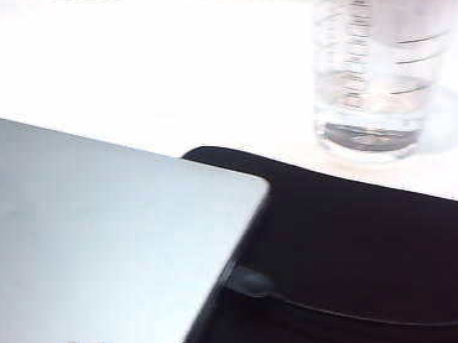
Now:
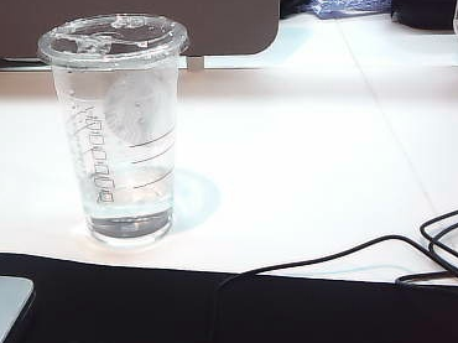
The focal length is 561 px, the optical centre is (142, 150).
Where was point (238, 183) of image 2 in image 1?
out of view
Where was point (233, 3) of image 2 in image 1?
out of view
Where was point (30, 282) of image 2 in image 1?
[266, 183]
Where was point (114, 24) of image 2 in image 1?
out of view
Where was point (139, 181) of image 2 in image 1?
[394, 87]
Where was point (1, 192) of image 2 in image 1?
[212, 85]
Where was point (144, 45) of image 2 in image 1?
out of view
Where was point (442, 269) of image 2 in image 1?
out of view
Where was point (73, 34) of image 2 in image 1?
out of view
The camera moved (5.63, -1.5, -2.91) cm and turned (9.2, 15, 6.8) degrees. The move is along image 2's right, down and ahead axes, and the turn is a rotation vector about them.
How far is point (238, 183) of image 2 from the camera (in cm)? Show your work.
Same point in image 1: out of view, so can't triangulate
Estimated depth ≈ 47.3 cm
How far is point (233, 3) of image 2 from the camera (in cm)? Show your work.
Same point in image 1: out of view, so can't triangulate
Estimated depth ≈ 67.9 cm
